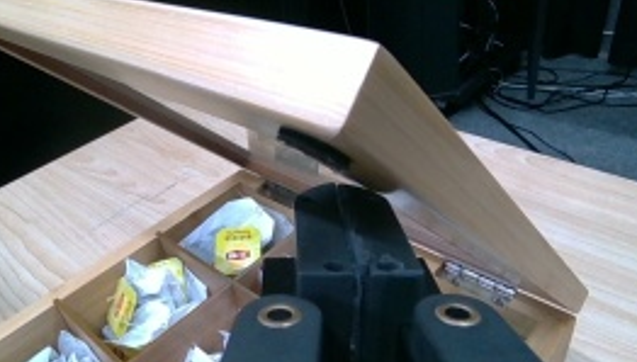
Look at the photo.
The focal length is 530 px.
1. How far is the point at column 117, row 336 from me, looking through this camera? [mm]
282 millimeters
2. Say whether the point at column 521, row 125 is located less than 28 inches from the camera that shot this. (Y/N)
N
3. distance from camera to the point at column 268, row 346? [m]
0.063 meters
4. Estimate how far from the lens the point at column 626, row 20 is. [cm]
195.2 centimeters
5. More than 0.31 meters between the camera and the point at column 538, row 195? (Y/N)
Y
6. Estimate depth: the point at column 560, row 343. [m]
0.240 meters
